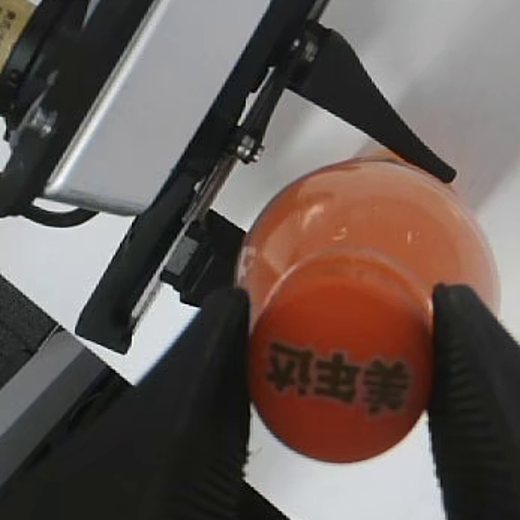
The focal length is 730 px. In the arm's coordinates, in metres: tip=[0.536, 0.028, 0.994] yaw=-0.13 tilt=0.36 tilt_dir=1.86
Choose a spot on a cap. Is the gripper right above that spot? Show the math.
Cap: at (340, 375)
Where the gripper would land: (344, 343)
Error right in the picture ≈ 0.001 m
Error up in the picture ≈ -0.001 m
Picture right, in the arm's axes = (cos(yaw), sin(yaw)) = (cos(-0.13), sin(-0.13)) = (0.992, -0.130)
Picture up, in the arm's axes = (-sin(yaw), cos(yaw)) = (0.130, 0.992)
Move = error right × picture right + error up × picture up = 0.001 × (0.992, -0.130) + (-0.001) × (0.130, 0.992) = (0.001, -0.001) m
Target = tip + move = (0.536, 0.028) + (0.001, -0.001) = (0.537, 0.027) m
Distance to move = √(0.001² + (-0.001)²) = 0.001 m
Lined up (within 0.02 m)? 0.001 < 0.02, so yes
